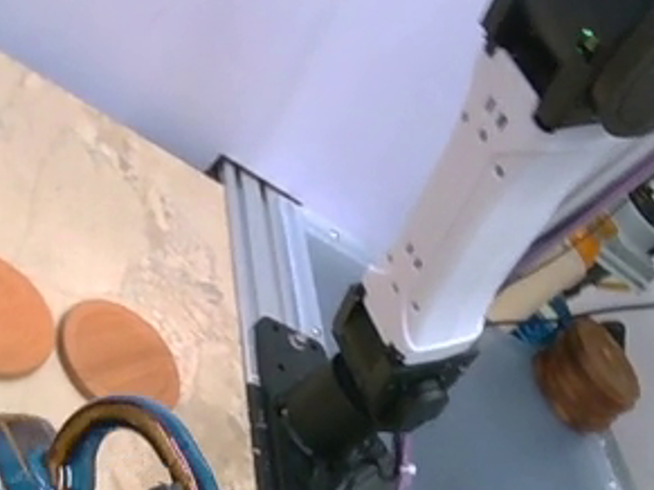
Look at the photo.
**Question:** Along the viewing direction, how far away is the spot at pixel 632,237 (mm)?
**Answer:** 1549 millimeters from the camera.

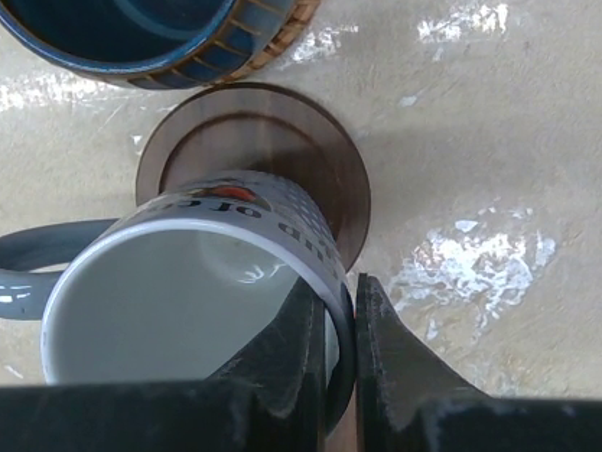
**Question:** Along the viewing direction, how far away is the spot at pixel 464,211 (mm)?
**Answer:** 215 millimeters from the camera.

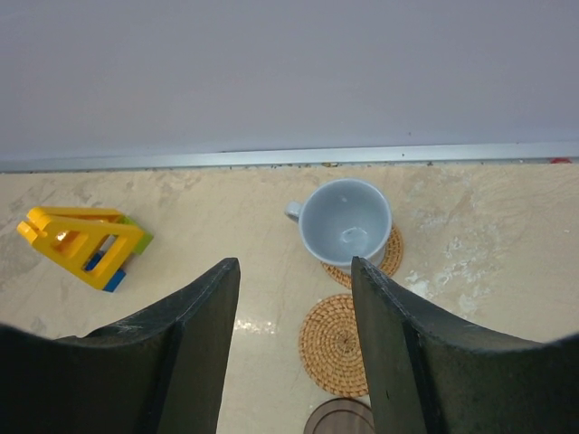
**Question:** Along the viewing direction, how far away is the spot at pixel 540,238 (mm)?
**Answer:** 376 millimeters from the camera.

